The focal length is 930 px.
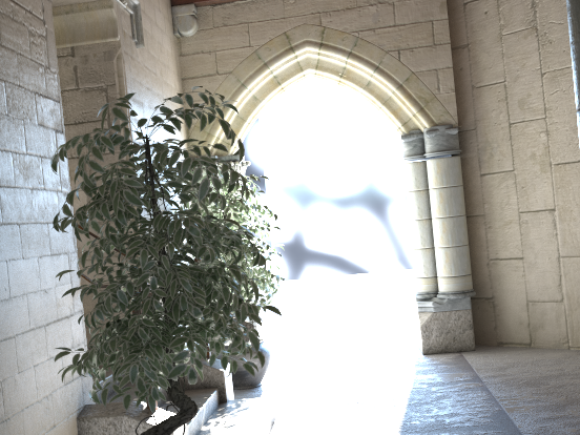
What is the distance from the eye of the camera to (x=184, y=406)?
318cm

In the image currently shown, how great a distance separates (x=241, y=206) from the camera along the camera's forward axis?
639cm

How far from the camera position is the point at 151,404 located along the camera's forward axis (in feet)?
9.83

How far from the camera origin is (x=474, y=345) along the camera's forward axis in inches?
289

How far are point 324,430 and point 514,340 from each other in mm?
2841

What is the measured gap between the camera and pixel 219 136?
7574 mm

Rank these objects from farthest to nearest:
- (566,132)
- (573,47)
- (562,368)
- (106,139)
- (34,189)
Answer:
(566,132)
(562,368)
(34,189)
(106,139)
(573,47)

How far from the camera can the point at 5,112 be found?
11.3ft

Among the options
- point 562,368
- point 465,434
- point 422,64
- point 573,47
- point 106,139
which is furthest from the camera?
point 422,64

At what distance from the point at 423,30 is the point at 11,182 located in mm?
4673

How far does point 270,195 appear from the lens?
9.35m

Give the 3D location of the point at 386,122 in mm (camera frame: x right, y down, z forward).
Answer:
(931, -927, 9283)

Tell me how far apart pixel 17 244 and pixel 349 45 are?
4.52 metres

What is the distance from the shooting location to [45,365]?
3.59m

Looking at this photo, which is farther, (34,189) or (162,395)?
(34,189)

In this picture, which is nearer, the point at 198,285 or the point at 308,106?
the point at 198,285

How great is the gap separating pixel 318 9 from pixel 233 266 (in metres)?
4.75

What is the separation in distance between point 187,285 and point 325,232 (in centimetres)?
644

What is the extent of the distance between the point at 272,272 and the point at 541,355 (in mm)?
2079

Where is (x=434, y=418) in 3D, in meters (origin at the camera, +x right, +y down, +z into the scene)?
(0.78, 1.09, 5.08)

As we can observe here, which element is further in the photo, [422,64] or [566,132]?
[422,64]

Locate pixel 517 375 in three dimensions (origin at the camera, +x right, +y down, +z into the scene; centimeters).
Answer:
(146, 103, 615)

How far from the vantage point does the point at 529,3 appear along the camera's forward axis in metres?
7.11
